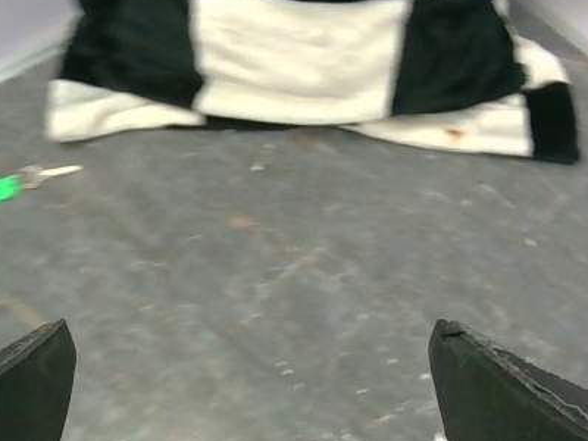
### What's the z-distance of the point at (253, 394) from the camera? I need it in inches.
About 17.9 in

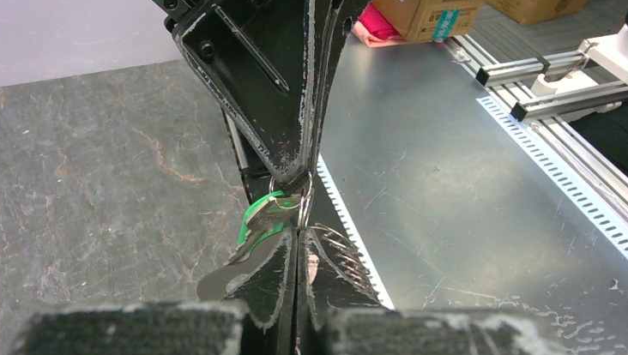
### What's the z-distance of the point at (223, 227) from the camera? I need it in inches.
About 20.0 in

